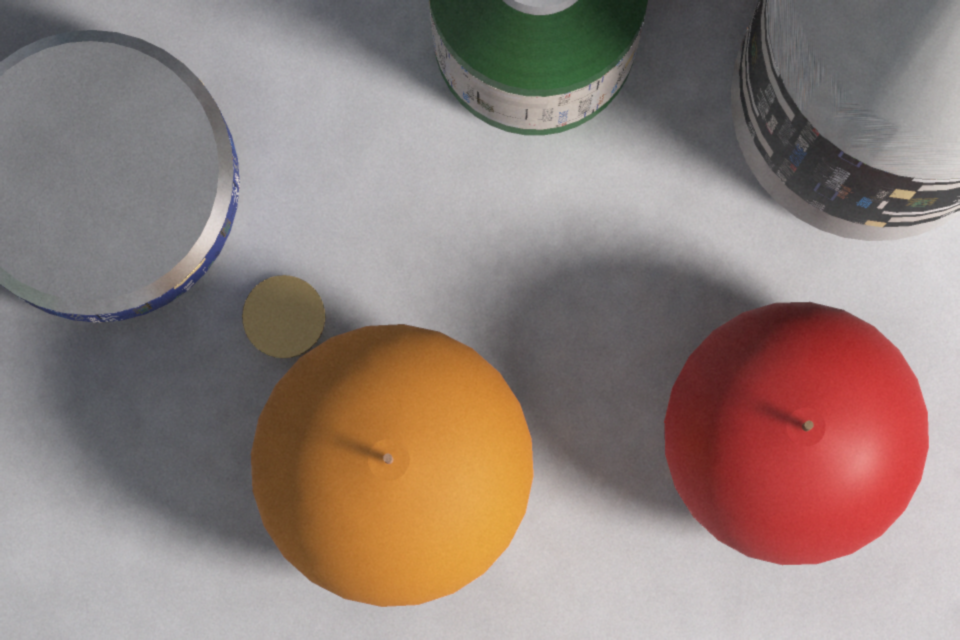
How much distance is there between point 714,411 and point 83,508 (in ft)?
0.653

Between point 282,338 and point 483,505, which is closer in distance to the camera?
point 483,505

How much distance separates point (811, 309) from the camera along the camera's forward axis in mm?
1079

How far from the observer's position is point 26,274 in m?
1.097

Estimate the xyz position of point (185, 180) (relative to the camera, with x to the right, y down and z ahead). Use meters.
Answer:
(-0.087, -0.041, 1.100)

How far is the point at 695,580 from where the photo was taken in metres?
1.124

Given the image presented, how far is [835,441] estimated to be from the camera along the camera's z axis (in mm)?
1057

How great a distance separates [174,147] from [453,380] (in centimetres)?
11.3

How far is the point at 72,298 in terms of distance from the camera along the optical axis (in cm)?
109.7

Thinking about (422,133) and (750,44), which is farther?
(422,133)

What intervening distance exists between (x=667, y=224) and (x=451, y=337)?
74 mm

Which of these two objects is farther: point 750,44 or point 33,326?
point 33,326

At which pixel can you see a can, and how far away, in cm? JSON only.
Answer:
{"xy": [109, 176], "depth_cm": 110.0}

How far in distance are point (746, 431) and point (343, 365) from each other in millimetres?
116

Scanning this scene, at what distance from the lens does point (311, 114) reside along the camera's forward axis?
1136 mm

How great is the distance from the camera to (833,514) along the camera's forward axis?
1.062 metres

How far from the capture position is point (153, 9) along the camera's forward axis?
1.139m

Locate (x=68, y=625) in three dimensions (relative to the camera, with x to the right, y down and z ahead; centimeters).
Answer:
(-12.4, 9.2, 112.4)
